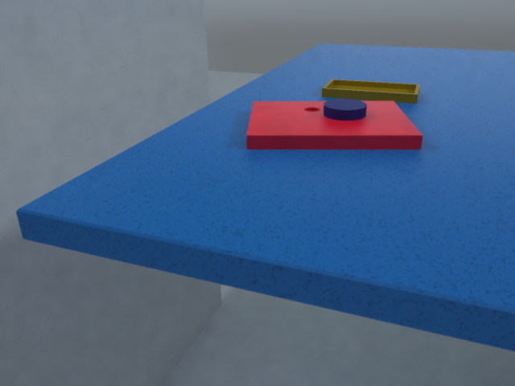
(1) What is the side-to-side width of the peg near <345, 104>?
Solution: Approx. 5.0 centimeters
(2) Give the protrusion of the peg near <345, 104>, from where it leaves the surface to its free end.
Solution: Approx. 1.3 centimeters
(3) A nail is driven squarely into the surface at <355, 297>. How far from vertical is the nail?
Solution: Approx. 90 deg
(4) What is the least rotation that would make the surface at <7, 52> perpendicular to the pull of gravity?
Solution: Approx. 90 deg
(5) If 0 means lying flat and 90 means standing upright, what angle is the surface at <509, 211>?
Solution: Approx. 0 deg
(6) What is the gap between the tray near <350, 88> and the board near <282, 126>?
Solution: Approx. 5.5 centimeters
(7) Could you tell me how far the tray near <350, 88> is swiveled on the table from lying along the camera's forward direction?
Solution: Approx. 70 deg
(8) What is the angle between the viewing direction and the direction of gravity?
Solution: Approx. 65 deg
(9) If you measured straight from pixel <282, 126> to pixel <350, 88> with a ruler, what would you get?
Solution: Approx. 25.0 centimeters
